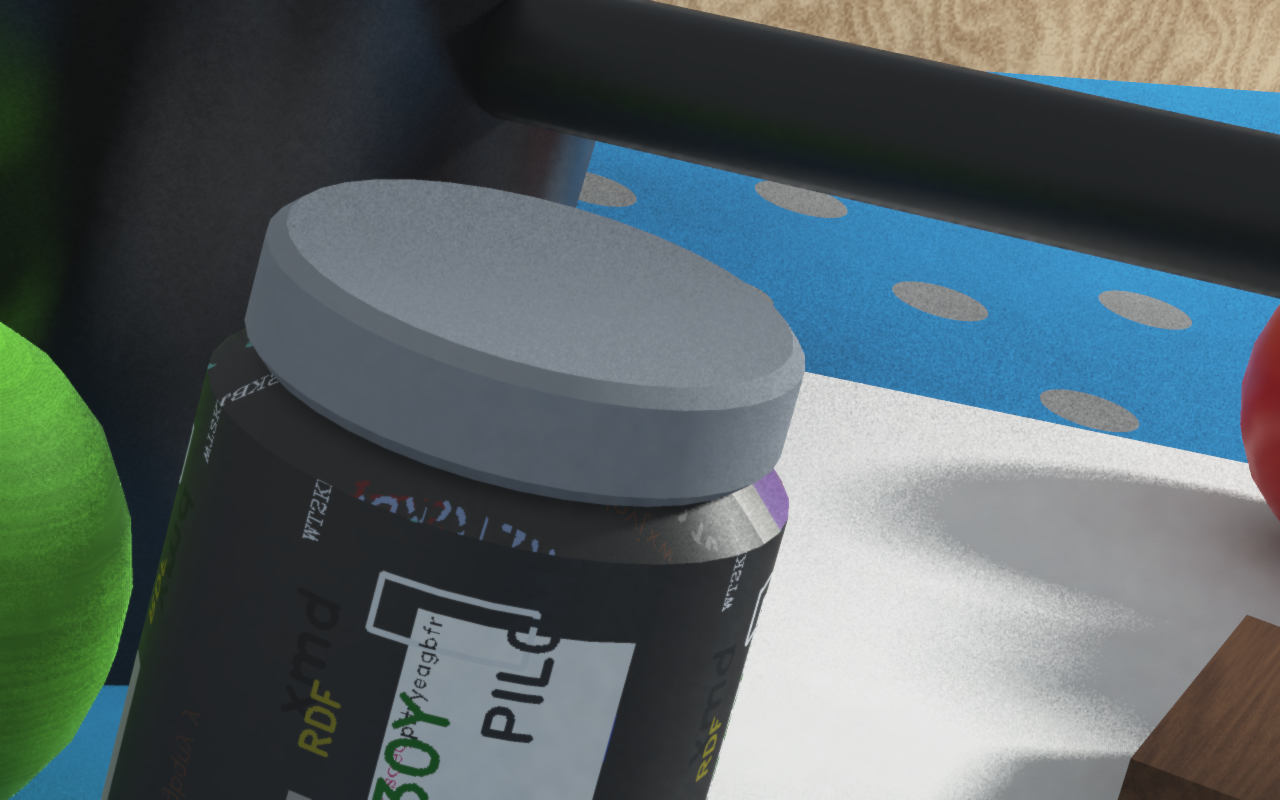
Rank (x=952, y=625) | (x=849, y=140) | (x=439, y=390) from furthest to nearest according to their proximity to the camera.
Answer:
(x=952, y=625)
(x=849, y=140)
(x=439, y=390)

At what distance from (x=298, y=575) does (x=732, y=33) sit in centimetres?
19.3

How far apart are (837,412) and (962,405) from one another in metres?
0.033

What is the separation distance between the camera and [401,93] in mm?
827

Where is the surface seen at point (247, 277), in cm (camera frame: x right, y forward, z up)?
(-5.7, 82.7, 1.8)

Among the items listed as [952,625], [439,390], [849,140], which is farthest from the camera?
[952,625]

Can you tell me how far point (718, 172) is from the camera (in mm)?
1170

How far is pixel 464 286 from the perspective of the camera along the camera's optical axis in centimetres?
65.5

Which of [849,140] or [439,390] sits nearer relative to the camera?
[439,390]

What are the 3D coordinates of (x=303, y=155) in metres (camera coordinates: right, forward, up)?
(-0.049, 0.822, 0.036)

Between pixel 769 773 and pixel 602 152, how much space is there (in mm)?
303

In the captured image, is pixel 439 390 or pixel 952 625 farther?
pixel 952 625

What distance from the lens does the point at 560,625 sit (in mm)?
643

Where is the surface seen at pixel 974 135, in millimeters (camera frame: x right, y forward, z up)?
(47, 789, 37)

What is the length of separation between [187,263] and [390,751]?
0.188m

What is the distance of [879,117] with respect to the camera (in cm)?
79.8

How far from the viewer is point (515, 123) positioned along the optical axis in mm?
851

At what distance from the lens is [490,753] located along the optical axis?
647 mm

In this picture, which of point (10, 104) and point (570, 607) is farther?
point (10, 104)

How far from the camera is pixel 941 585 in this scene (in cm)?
97.7

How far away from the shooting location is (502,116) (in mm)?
842

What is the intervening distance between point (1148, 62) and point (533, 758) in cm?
79.9

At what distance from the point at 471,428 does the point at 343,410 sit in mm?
16
